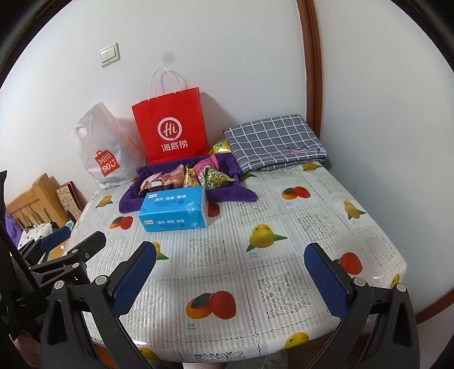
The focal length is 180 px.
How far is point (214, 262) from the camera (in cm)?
31.2
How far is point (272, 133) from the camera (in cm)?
63.0
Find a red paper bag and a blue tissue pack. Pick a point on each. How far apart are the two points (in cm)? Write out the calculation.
Red paper bag: at (170, 127), depth ≈ 53.2 cm
Blue tissue pack: at (174, 208), depth ≈ 36.2 cm
Difference in the image plane ≈ 26.5 cm
Depth difference = 53.2 − 36.2 = 17.0 cm
Straight-line distance = √(difference in the image plane² + depth difference²) = √(26.5² + 17.0²) = 31.5 cm
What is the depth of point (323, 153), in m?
0.570
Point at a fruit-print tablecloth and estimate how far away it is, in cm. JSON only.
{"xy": [255, 270], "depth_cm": 29.1}
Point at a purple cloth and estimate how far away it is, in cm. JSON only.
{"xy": [133, 195], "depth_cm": 47.8}
